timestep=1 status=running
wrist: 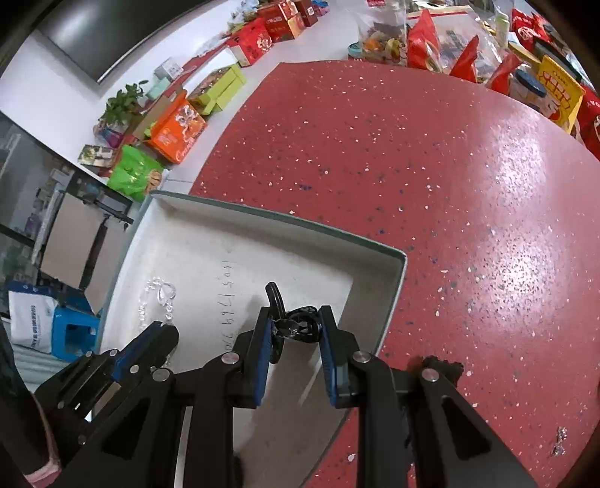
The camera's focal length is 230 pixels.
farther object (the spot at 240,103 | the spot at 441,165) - the spot at 240,103
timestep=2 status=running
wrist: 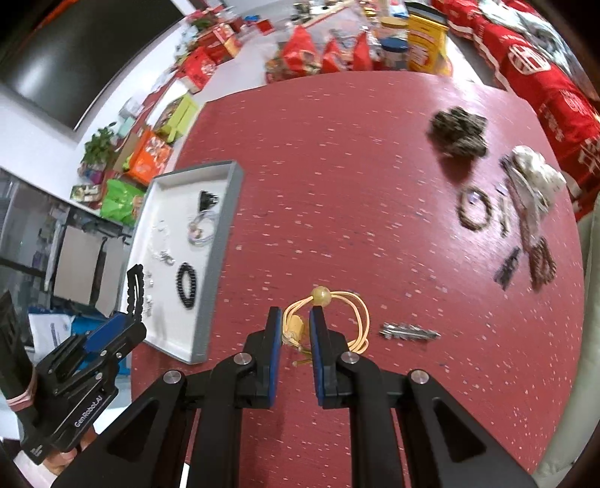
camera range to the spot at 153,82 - 139.4cm
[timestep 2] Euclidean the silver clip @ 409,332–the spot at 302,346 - 14.7cm
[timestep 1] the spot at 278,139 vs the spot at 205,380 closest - the spot at 205,380
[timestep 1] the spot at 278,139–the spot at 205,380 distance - 19.4cm
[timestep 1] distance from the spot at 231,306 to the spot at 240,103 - 144.5cm
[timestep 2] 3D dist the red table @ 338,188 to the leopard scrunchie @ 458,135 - 18.6cm
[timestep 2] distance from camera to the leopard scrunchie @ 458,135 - 21.2cm
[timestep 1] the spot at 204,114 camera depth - 114.3cm
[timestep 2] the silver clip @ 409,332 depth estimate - 20.6cm
